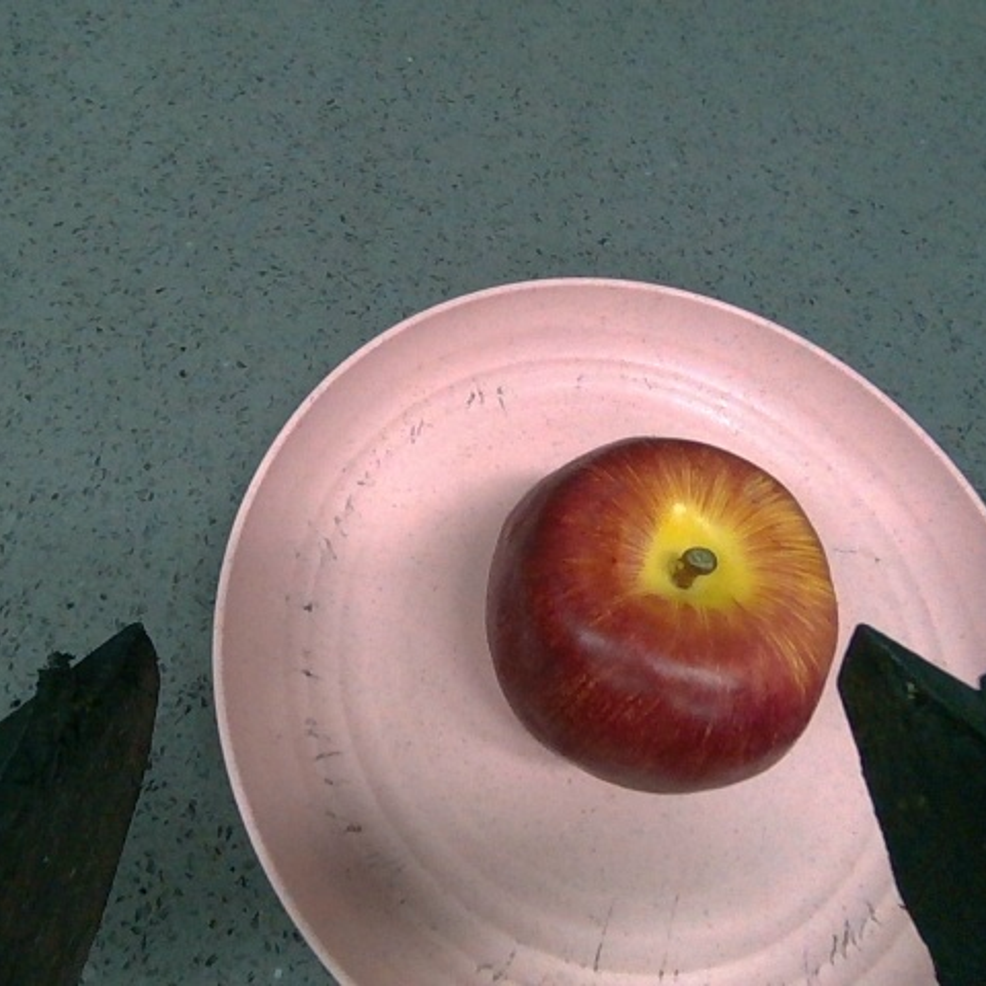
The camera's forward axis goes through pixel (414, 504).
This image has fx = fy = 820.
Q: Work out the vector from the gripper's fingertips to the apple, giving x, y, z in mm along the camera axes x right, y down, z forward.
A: (39, 4, 60)
